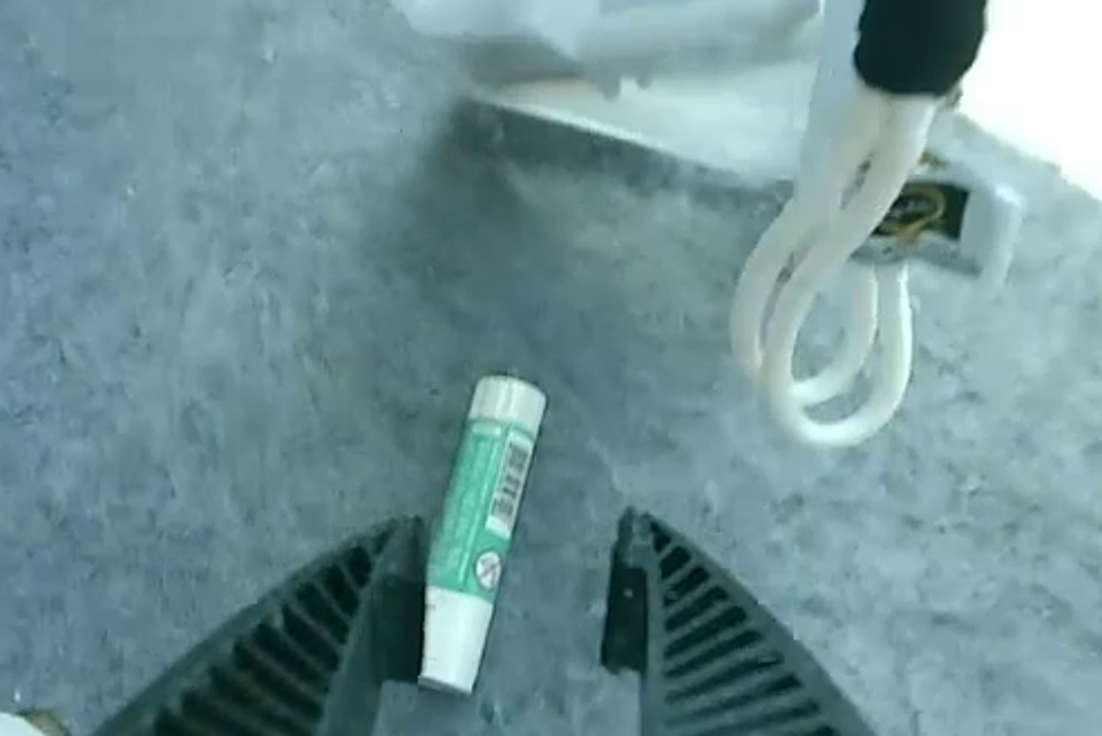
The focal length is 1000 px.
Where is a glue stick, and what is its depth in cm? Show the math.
Pixel: (483, 529)
Edges: (435, 685), (512, 377)
Apparent span = sqrt((512 - 435)**2 + (685 - 377)**2) = 317 px
True span ~ 8.3 cm
Depth = focal length * true span / apparent span = 1000 * 8.3 / 317 = 26.2 cm
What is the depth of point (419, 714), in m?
0.25
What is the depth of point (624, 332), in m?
0.29
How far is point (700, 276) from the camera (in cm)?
30.1
